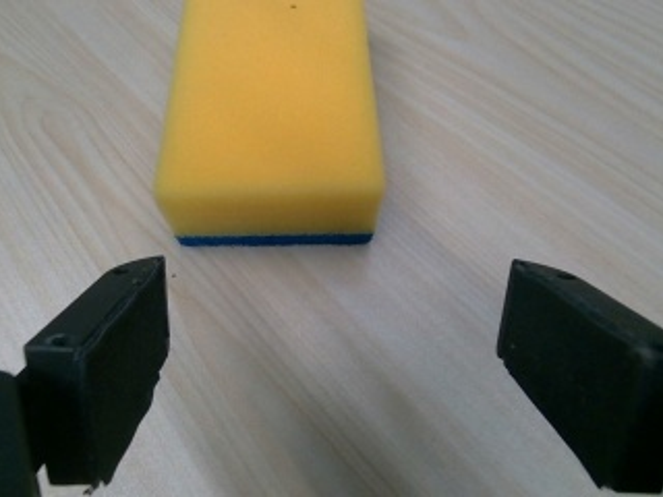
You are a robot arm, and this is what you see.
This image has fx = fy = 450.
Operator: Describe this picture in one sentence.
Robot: A yellow sponge with a thin dark blue layer underneath lies on a pale wood-grain surface, with two black gripper fingers reaching in from the lower left and right.
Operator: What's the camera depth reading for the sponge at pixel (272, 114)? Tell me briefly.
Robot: Somewhere near 14.4 centimetres.
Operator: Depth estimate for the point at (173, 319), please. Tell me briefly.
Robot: Somewhere near 14.7 centimetres.
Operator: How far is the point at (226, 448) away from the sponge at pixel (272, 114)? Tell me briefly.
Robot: I get 10.4 centimetres.
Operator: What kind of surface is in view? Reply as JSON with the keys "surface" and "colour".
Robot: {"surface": "flat surface with a wood-grain pattern", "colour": "pale beige"}
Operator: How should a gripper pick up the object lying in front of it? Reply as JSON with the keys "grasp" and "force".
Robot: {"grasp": "close the fingers on its two opposite long sides", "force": "light, since it looks soft and will squash"}
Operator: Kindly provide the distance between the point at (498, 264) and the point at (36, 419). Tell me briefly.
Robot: Just about 14.3 centimetres.
